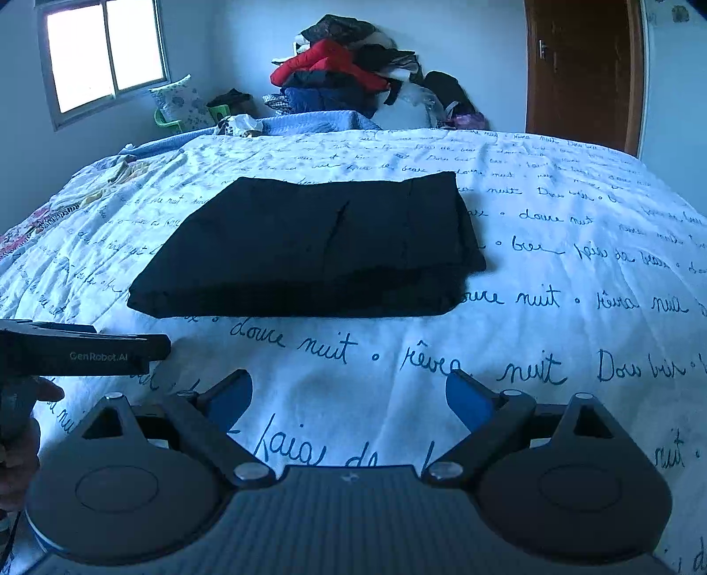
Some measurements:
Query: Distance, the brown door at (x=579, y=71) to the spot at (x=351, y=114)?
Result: Roughly 75.0 inches.
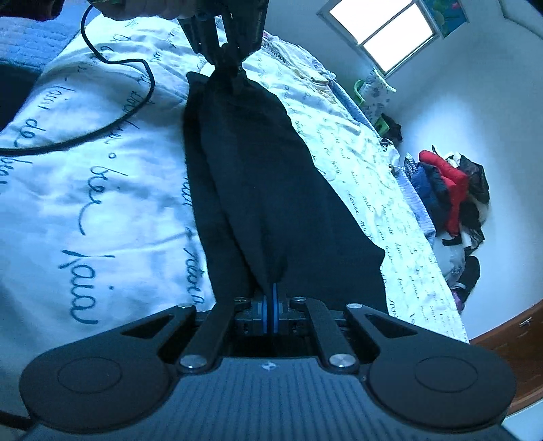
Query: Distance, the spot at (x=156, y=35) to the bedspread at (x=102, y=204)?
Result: Roughly 13.0 inches.
